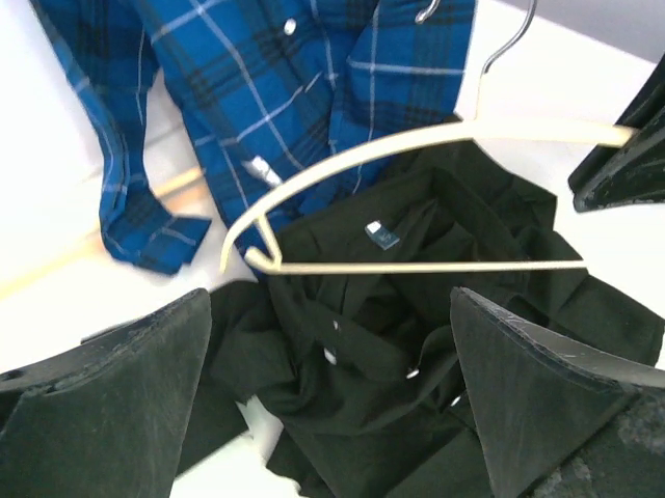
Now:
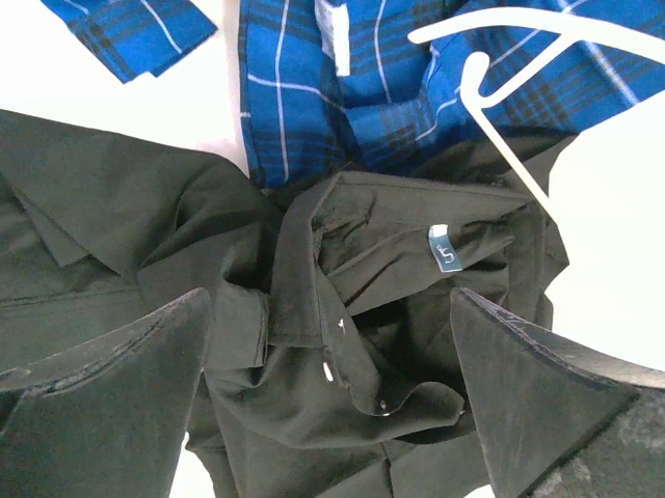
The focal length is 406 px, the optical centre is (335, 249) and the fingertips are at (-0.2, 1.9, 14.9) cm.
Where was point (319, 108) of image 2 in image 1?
[285, 218]
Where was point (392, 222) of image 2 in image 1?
[335, 241]
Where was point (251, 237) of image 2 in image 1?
[261, 306]
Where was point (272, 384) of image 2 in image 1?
[316, 392]
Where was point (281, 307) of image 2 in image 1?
[290, 334]
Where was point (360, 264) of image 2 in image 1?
[331, 279]
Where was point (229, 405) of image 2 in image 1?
[290, 419]
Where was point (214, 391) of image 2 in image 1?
[276, 415]
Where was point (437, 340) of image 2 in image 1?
[433, 303]
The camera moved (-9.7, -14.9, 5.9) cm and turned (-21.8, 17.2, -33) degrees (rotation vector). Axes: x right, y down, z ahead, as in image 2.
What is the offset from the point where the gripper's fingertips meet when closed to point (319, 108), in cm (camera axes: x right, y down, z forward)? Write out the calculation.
In image 1: (285, 218)
Lens distortion: small
Corrected for the turn = (285, 218) rotated by (21.8, -17.2, 33) degrees = (225, -20)
Parallax in y = -20 - 108 = -128 px
Pixels from centre = -20 - 249 = -269 px
Depth = (focal length * move down - pixels from centre * move ahead) / parallax = (406 * (-14.9) - (-269) * 5.9) / (-128) = (-6049.4 - (-1587.1)) / (-128) = -4462.3 / (-128) = 34.9 cm
Right of the camera = (x - centre x) * depth / focal length = (319 - 335) * 34.9 / 406 = -1.4 cm
Down from the camera = (y - centre y) * depth / focal length = (108 - 249) * 34.9 / 406 = -12.1 cm
From the fingertips = (right, down, depth) - fingertips = (-1.4, -12.1, 34.9) - (-0.2, 1.9, 14.9) = (-1.2, -14.0, 20.0) cm
Would the fingertips close on that exact spot? no
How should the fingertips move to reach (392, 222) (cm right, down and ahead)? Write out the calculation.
In image 1: (335, 241)
Lens distortion: small
Corrected for the turn = (335, 241) rotated by (21.8, -17.2, 33) degrees = (263, 45)
Parallax in y = 45 - 222 = -177 px
Pixels from centre = 45 - 249 = -204 px
Depth = (focal length * move down - pixels from centre * move ahead) / parallax = (406 * (-14.9) - (-204) * 5.9) / (-177) = (-6049.4 - (-1203.6)) / (-177) = -4845.8 / (-177) = 27.4 cm
Right of the camera = (x - centre x) * depth / focal length = (392 - 335) * 27.4 / 406 = 3.8 cm
Down from the camera = (y - centre y) * depth / focal length = (222 - 249) * 27.4 / 406 = -1.8 cm
From the fingertips = (right, down, depth) - fingertips = (3.8, -1.8, 27.4) - (-0.2, 1.9, 14.9) = (4.0, -3.7, 12.5) cm
Would the fingertips close on that exact spot? no
